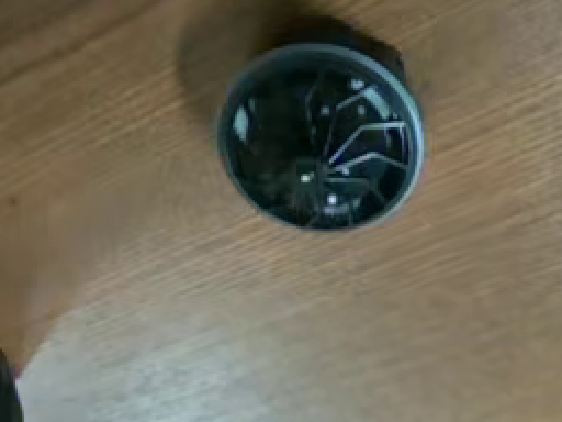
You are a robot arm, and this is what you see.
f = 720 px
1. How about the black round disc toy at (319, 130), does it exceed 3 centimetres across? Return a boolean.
true
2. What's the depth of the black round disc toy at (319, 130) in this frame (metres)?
roughly 0.17 metres
